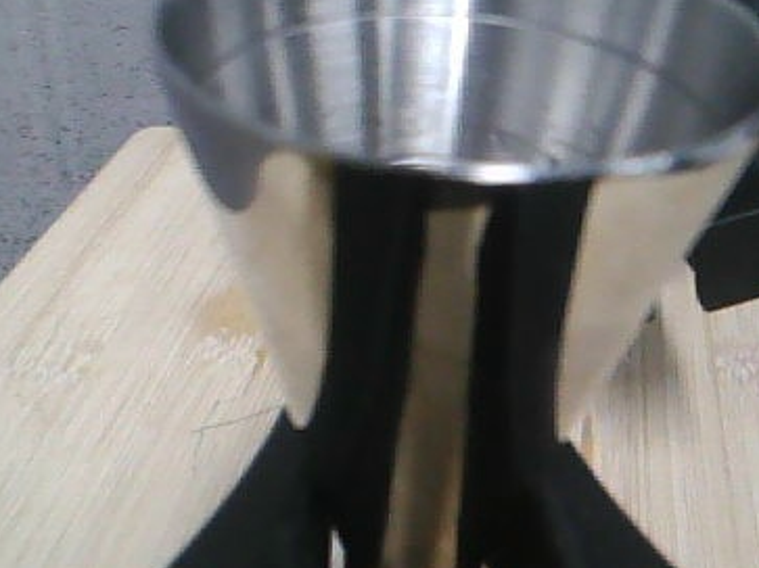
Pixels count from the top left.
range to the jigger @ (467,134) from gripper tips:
4.1 cm.
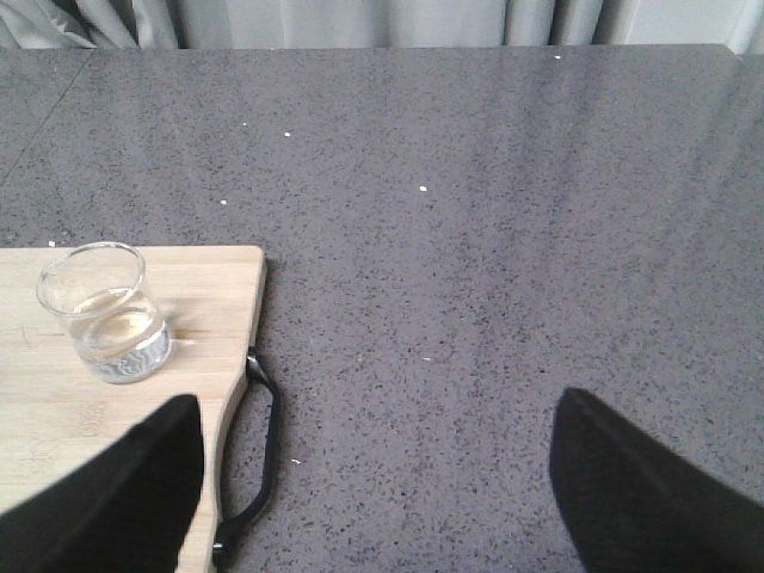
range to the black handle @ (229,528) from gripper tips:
17.9 cm.
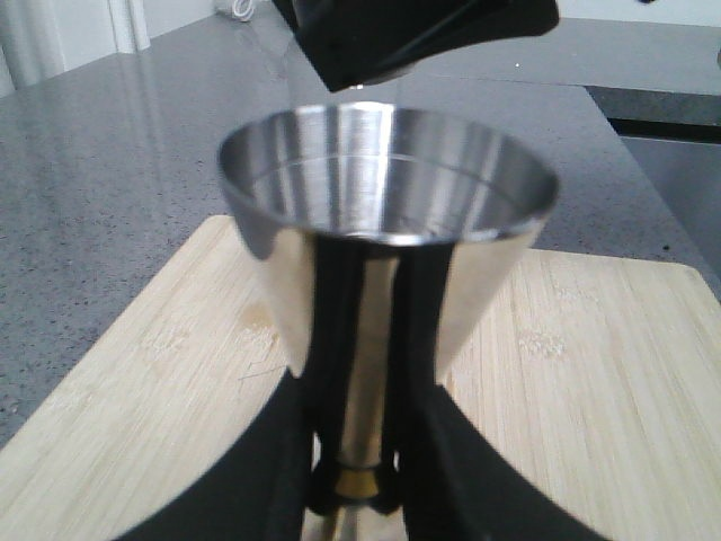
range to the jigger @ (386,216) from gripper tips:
4.1 cm.
